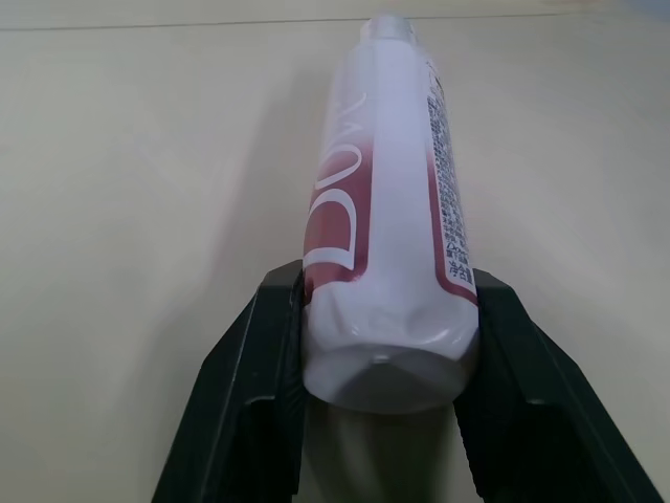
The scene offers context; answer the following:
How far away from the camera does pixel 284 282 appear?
0.257ft

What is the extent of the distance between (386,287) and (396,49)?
0.290 ft

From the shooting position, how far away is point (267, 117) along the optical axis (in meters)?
0.168

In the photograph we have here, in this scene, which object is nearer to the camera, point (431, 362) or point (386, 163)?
point (431, 362)

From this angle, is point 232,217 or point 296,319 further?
point 232,217

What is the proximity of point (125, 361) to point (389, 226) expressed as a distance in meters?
0.066

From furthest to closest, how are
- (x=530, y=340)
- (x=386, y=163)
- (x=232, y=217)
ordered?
1. (x=232, y=217)
2. (x=386, y=163)
3. (x=530, y=340)

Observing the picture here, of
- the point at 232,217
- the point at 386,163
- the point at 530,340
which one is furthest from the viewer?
the point at 232,217

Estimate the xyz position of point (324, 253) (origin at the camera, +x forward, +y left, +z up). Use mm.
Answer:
(76, 1, -1)

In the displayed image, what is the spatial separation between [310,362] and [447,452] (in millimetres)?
37

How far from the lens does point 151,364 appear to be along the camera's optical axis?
92 mm

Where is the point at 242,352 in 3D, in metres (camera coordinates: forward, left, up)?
(0.063, 0.013, -0.016)

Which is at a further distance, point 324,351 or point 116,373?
point 116,373

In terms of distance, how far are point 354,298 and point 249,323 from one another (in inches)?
0.69

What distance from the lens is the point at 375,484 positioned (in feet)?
0.259

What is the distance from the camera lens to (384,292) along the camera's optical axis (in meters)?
0.068

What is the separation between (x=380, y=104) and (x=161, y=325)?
7.7 centimetres

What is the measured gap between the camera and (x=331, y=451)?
0.269 ft

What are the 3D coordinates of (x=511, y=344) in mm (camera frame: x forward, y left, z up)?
(63, -28, -15)

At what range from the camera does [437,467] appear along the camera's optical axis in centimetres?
8.1

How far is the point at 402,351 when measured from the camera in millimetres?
64

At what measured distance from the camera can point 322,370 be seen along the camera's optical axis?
6.9 centimetres
